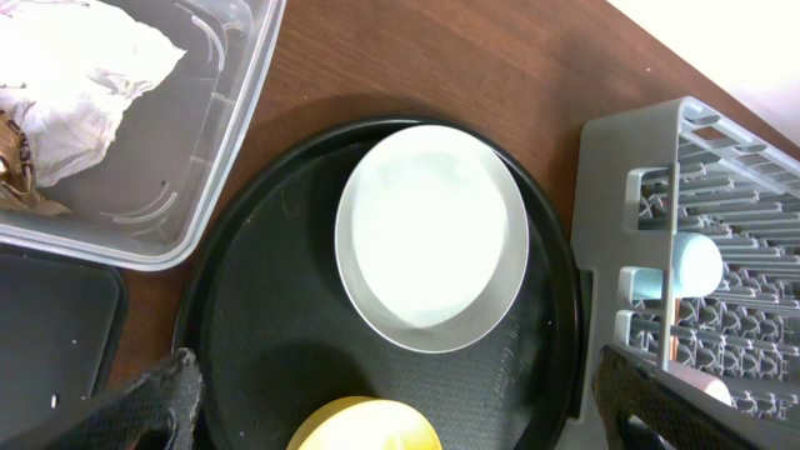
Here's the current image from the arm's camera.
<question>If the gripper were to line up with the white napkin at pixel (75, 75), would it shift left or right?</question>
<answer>left</answer>
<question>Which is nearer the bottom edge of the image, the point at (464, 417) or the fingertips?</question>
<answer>the point at (464, 417)</answer>
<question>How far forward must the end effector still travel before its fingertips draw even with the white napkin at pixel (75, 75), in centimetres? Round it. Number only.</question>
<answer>16</answer>
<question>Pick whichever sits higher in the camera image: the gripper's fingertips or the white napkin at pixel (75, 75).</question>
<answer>the white napkin at pixel (75, 75)</answer>
